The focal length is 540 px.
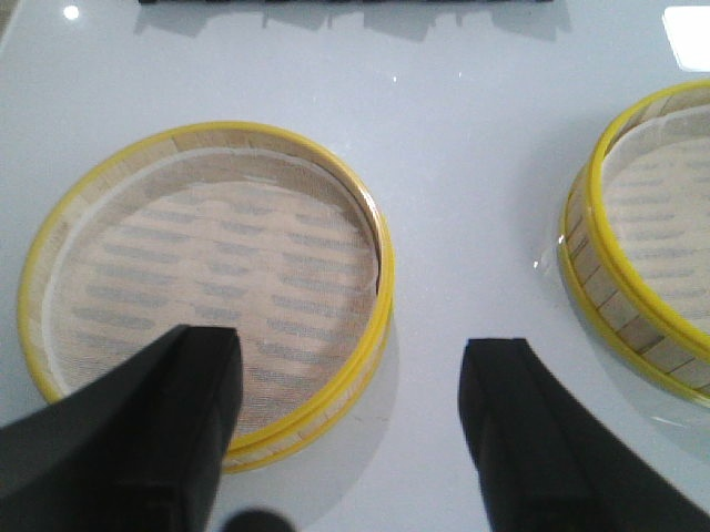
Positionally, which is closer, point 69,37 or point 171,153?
point 171,153

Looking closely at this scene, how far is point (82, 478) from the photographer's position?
0.069 metres

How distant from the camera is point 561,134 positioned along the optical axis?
0.443 metres

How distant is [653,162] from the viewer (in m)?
0.391

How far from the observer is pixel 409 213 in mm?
413

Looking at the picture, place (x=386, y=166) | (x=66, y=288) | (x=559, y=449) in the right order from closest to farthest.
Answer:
(x=559, y=449) < (x=66, y=288) < (x=386, y=166)

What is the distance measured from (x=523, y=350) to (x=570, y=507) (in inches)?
1.54

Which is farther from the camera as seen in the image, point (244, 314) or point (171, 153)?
point (171, 153)

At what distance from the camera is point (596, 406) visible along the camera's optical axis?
0.341 meters

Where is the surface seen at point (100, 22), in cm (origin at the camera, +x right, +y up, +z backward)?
(-24.2, 20.7, -51.9)

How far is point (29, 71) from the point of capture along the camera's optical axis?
491mm

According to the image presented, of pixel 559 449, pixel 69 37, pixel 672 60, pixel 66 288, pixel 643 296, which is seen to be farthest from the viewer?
pixel 69 37

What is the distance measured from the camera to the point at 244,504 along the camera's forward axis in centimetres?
32.4

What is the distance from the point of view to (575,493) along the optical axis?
7.0 centimetres

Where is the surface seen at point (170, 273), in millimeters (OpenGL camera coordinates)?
(-124, -21, -365)

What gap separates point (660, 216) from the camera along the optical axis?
370 mm

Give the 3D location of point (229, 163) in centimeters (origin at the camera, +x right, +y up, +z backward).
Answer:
(-9.3, 5.7, -40.0)

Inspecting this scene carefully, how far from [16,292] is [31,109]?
6.80 inches

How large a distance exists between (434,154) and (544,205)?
0.093 metres

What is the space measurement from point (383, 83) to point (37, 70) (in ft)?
1.016

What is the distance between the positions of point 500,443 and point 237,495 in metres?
0.288

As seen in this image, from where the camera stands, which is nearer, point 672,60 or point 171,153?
point 171,153

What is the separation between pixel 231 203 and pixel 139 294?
0.286 ft
